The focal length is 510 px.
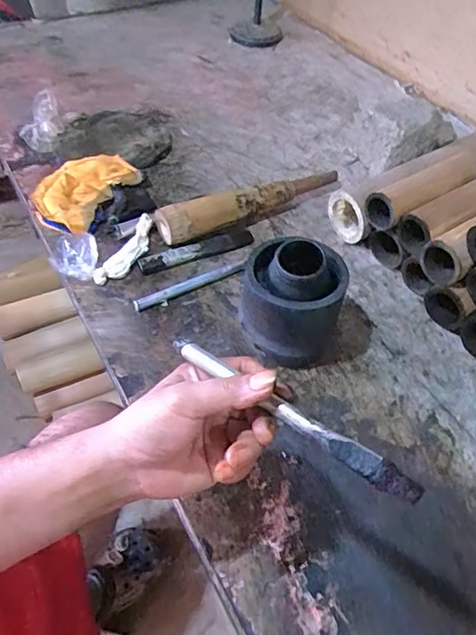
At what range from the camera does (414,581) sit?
0.433 meters

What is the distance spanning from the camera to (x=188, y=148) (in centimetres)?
81.9

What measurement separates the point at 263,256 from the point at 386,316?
0.601ft

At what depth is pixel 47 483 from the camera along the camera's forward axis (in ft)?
1.118

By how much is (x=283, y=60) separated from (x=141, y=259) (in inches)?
24.83

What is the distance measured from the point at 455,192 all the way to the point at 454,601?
44.8 cm

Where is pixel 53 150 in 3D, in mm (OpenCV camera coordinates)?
(-276, -251, 761)

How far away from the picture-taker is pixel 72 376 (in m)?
1.029

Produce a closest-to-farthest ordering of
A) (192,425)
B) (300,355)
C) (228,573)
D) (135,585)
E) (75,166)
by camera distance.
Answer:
(192,425), (228,573), (300,355), (75,166), (135,585)

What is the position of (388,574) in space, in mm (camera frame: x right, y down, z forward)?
(129, 221, 435)

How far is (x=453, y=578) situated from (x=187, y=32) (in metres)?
1.089

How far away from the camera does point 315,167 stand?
831mm

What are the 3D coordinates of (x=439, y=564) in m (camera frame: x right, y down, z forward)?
(0.175, 0.215, 0.442)

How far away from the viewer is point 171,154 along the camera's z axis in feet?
2.626

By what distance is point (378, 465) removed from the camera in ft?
1.011

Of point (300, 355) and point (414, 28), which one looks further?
point (414, 28)

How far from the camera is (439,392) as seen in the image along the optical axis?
551 millimetres

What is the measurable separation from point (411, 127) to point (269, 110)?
283mm

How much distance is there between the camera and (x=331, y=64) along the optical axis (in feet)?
3.393

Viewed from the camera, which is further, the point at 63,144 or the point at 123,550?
the point at 123,550

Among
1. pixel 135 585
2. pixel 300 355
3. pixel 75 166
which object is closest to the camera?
pixel 300 355

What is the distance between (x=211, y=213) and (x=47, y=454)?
0.400m

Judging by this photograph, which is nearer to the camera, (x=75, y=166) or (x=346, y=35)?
(x=75, y=166)
